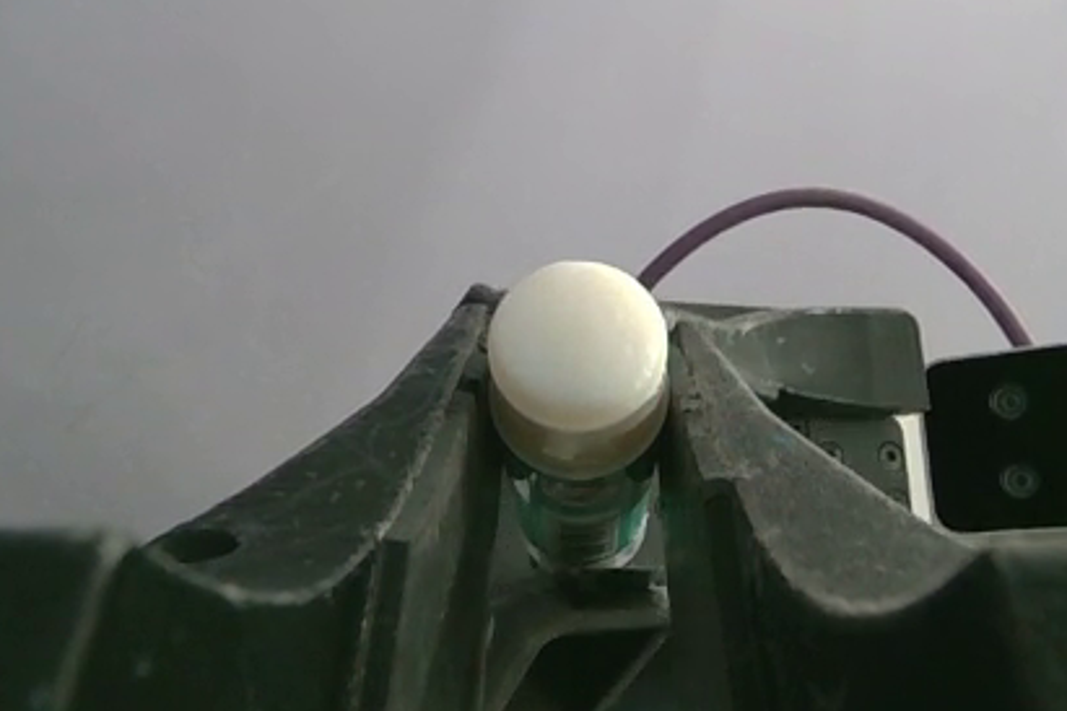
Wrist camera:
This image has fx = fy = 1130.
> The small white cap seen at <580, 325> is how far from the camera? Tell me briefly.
Somewhere near 110 millimetres.
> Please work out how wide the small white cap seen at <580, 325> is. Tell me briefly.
I'd say 17 millimetres.
